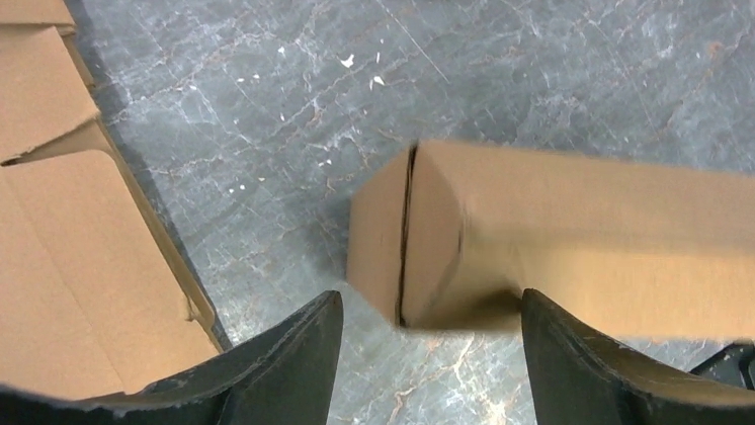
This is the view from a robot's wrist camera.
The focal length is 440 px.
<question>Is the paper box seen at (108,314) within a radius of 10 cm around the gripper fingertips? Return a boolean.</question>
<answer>false</answer>
